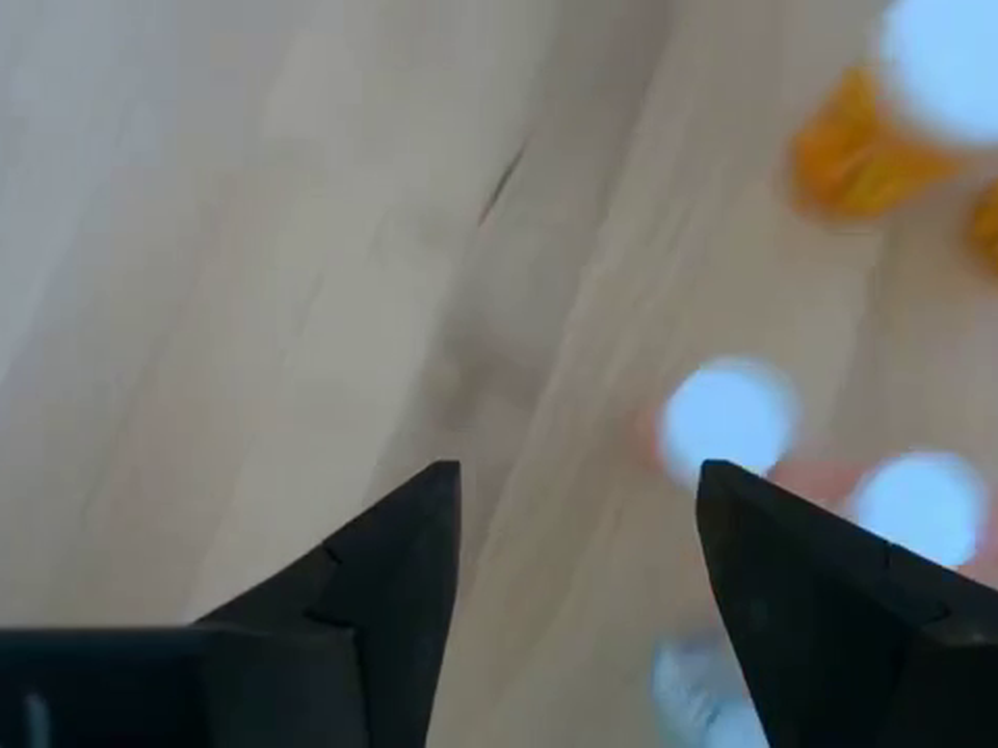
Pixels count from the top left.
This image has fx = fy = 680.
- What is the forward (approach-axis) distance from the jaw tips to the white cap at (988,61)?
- ~7.0 centimetres
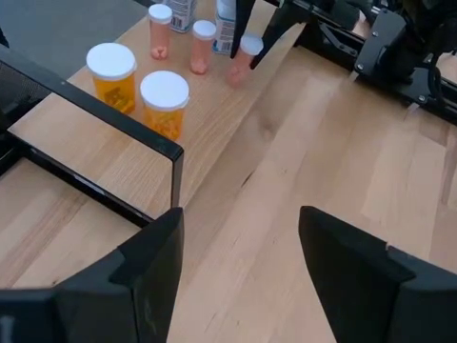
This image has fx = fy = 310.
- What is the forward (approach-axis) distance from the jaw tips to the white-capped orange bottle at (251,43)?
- ~26.8 centimetres
